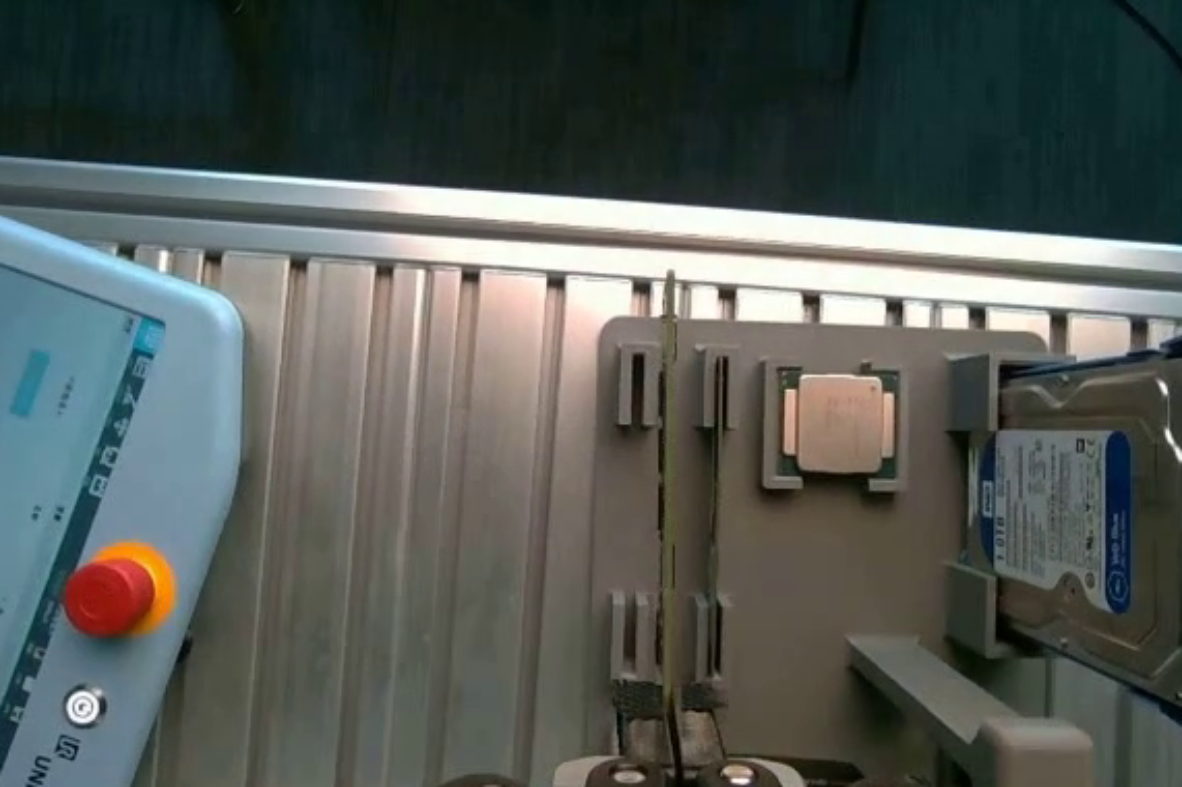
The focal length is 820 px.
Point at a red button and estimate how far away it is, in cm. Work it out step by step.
Position in the image: (106, 593)
Edge pixels: (109, 560), (109, 636)
Span in pixels = 636 − 560 = 76 px
Physical span ≈ 2.9 cm
Depth = focal length × physical span / span in pixels = 820 × 2.9 / 76 = 31.3 cm
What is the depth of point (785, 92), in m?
1.270
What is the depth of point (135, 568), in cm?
31.6
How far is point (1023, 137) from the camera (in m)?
1.291
